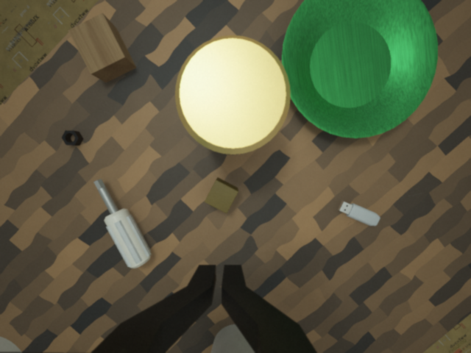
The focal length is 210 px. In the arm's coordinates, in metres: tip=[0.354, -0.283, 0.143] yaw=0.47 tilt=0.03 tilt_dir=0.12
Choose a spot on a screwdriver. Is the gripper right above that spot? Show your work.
Screwdriver: at (124, 231)
Going straight down, the gripper lands at: (226, 209)
Offset right in the image ≈ -0.108 m
Offset up in the image ≈ -0.017 m
Image right, in the arm's axes = (cos(yaw), sin(yaw)) = (cos(0.47), sin(0.47)) = (0.892, 0.453)
Image up, in the arm's axes = (-sin(yaw), cos(yaw)) = (-0.453, 0.892)
Move = offset right × image right + offset up × image up = -0.108 × (0.892, 0.453) + (-0.017) × (-0.453, 0.892) = (-0.089, -0.064) m
Goal = tip + move = (0.354, -0.283) + (-0.089, -0.064) = (0.265, -0.347) m
Distance to move = √((-0.089)² + (-0.064)²) = 0.110 m
Lined up (within 0.02 m)? 0.110 ≥ 0.02, so no
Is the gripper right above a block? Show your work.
Block: at (102, 48)
Going straight down, the gripper lands at: (226, 209)
Offset right in the image ≈ -0.121 m
Offset up in the image ≈ 0.169 m
Image right, in the arm's axes = (cos(yaw), sin(yaw)) = (cos(0.47), sin(0.47)) = (0.892, 0.453)
Image up, in the arm's axes = (-sin(yaw), cos(yaw)) = (-0.453, 0.892)
Move = offset right × image right + offset up × image up = -0.121 × (0.892, 0.453) + 0.169 × (-0.453, 0.892) = (-0.184, 0.096) m
Goal = tip + move = (0.354, -0.283) + (-0.184, 0.096) = (0.170, -0.187) m
Distance to move = √((-0.184)² + 0.096²) = 0.208 m
Lined up (within 0.02 m)? 0.208 ≥ 0.02, so no
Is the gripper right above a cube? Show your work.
Cube: at (221, 195)
Going straight down, the gripper lands at: (226, 209)
Offset right in the image ≈ -0.003 m
Offset up in the image ≈ 0.022 m
Image right, in the arm's axes = (cos(yaw), sin(yaw)) = (cos(0.47), sin(0.47)) = (0.892, 0.453)
Image up, in the arm's axes = (-sin(yaw), cos(yaw)) = (-0.453, 0.892)
Move = offset right × image right + offset up × image up = -0.003 × (0.892, 0.453) + 0.022 × (-0.453, 0.892) = (-0.013, 0.018) m
Goal = tip + move = (0.354, -0.283) + (-0.013, 0.018) = (0.341, -0.265) m
Distance to move = √((-0.013)² + 0.018²) = 0.022 m
Lined up (within 0.02 m)? 0.022 ≥ 0.02, so no
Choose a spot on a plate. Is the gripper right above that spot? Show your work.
Plate: at (360, 63)
Going straight down, the gripper lands at: (226, 209)
Offset right in the image ≈ 0.149 m
Offset up in the image ≈ 0.165 m
Image right, in the arm's axes = (cos(yaw), sin(yaw)) = (cos(0.47), sin(0.47)) = (0.892, 0.453)
Image up, in the arm's axes = (-sin(yaw), cos(yaw)) = (-0.453, 0.892)
Move = offset right × image right + offset up × image up = 0.149 × (0.892, 0.453) + 0.165 × (-0.453, 0.892) = (0.058, 0.215) m
Goal = tip + move = (0.354, -0.283) + (0.058, 0.215) = (0.412, -0.068) m
Distance to move = √(0.058² + 0.215²) = 0.223 m
Lined up (within 0.02 m)? 0.223 ≥ 0.02, so no
